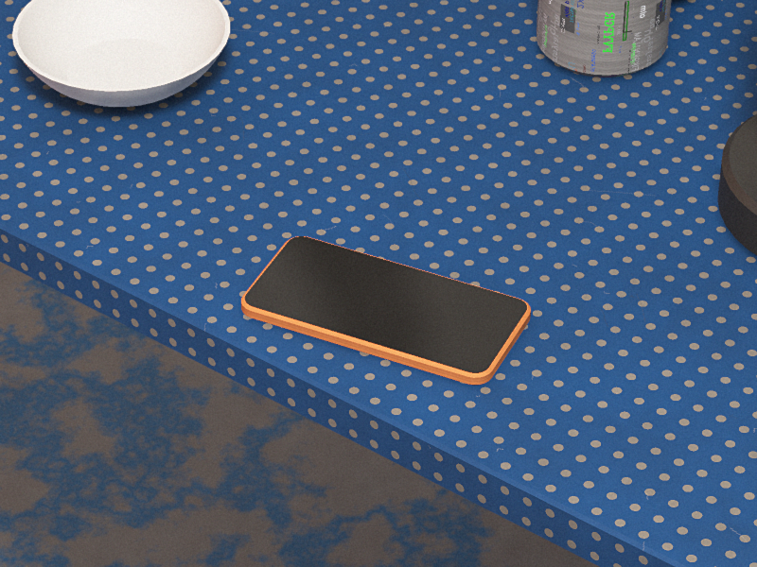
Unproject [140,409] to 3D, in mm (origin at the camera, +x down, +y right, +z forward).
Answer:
(121, -228, 2530)

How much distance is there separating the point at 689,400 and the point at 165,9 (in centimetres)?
46.4

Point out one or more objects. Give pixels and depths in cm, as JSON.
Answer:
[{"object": "bowl", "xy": [120, 46], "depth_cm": 166.7}]

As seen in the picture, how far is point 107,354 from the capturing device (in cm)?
259.2

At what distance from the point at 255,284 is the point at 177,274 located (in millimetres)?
50

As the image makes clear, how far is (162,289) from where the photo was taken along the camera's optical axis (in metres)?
1.49

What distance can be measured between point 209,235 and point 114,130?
12.1cm

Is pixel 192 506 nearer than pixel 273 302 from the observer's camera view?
No

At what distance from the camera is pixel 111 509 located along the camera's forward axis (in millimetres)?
2423

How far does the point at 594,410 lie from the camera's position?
1.41 meters

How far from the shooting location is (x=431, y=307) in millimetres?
1460

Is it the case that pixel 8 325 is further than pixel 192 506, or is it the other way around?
pixel 8 325

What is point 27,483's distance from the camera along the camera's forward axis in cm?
245.0

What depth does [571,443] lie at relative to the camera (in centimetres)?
138.6

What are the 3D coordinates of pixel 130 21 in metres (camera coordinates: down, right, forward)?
(-0.167, -0.158, 1.678)

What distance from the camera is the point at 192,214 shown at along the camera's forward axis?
1539 millimetres

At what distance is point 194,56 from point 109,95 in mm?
88

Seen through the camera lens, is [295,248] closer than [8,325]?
Yes
